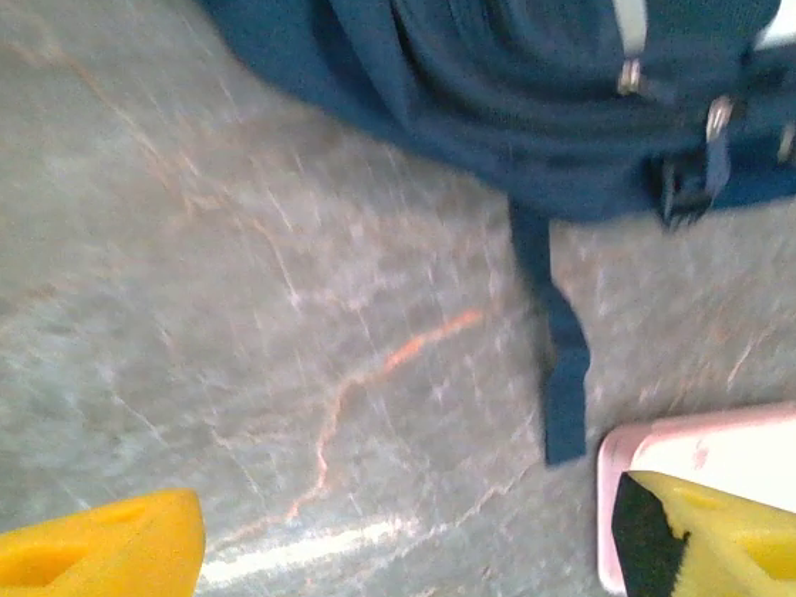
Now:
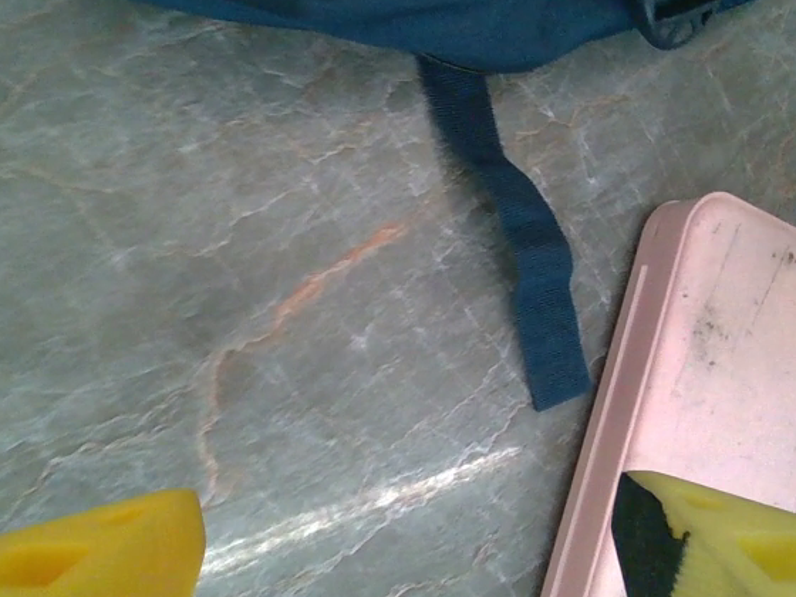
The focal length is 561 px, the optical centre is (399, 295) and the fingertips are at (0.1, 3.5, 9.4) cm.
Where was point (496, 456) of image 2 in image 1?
[510, 497]
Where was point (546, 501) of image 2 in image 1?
[539, 539]
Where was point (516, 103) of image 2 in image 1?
[564, 244]
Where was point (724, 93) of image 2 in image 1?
[690, 264]
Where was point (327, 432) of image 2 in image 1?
[404, 456]
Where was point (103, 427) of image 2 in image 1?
[256, 421]
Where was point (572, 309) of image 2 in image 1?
[583, 394]
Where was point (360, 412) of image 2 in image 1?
[428, 446]
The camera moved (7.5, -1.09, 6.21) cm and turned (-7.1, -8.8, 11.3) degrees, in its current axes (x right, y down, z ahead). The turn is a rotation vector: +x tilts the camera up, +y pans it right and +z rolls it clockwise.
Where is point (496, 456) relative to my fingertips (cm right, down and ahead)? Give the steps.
Match in image 1: (510, 497)
Lens distortion: small
Corrected for the turn = (510, 497) rotated by (7.1, 8.8, -11.3) degrees = (629, 395)
Disparity in x = 629 - 496 = 133 px
Pixels from centre = 629 - 399 = 230 px
Depth = (focal length * move right - pixels from centre * move ahead) / disparity = (561 * 7.5 - 230 * 6.21) / 133 = (4207.5 - 1428.3) / 133 = 2779.2 / 133 = 20.9 cm
Right of the camera = (x - centre x) * depth / focal length = (496 - 399) * 20.9 / 561 = 3.6 cm
Down from the camera = (y - centre y) * depth / focal length = (456 - 295) * 20.9 / 561 = 6.0 cm
From the fingertips = (right, down, depth) - fingertips = (3.6, 6.0, 20.9) - (0.1, 3.5, 9.4) = (3.5, 2.5, 11.5) cm
Would the fingertips close on that exact spot? no
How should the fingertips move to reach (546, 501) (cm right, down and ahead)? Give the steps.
Match in image 1: (539, 539)
Lens distortion: small
Corrected for the turn = (539, 539) rotated by (7.1, 8.8, -11.3) degrees = (666, 431)
Disparity in x = 666 - 546 = 120 px
Pixels from centre = 666 - 399 = 267 px
Depth = (focal length * move right - pixels from centre * move ahead) / disparity = (561 * 7.5 - 267 * 6.21) / 120 = (4207.5 - 1658.07) / 120 = 2549.43 / 120 = 21.2 cm
Right of the camera = (x - centre x) * depth / focal length = (546 - 399) * 21.2 / 561 = 5.6 cm
Down from the camera = (y - centre y) * depth / focal length = (501 - 295) * 21.2 / 561 = 7.8 cm
From the fingertips = (right, down, depth) - fingertips = (5.6, 7.8, 21.2) - (0.1, 3.5, 9.4) = (5.5, 4.3, 11.8) cm
Would the fingertips close on that exact spot? no
